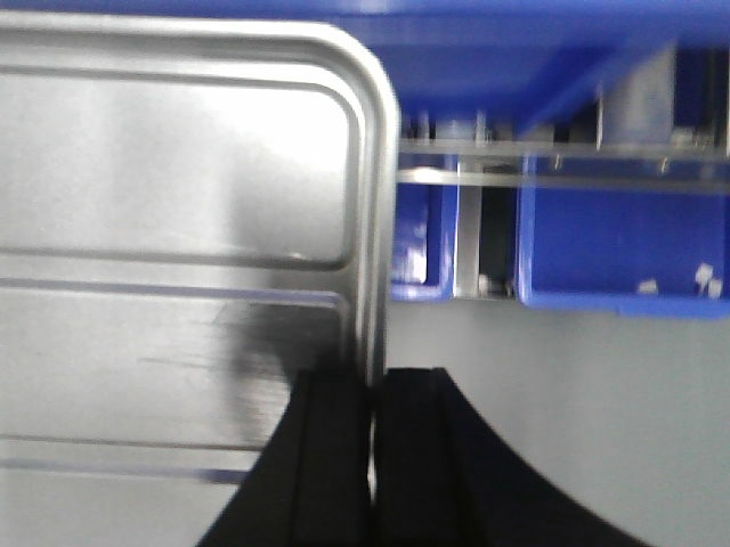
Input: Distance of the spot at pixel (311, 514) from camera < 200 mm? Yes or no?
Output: yes
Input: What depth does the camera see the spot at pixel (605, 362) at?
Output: The depth is 967 mm.
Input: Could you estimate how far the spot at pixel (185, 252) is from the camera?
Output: Estimated at 129 mm.
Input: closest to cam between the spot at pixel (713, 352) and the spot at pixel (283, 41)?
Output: It looks like the spot at pixel (283, 41) is nearer.
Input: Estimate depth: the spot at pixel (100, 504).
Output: The spot at pixel (100, 504) sits about 137 mm away.
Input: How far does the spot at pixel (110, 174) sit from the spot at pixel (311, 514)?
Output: Just about 91 mm.
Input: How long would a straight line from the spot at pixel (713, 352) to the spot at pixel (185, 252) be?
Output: My estimate is 1042 mm.
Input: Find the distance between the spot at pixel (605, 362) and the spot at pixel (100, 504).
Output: That's roughly 963 mm.
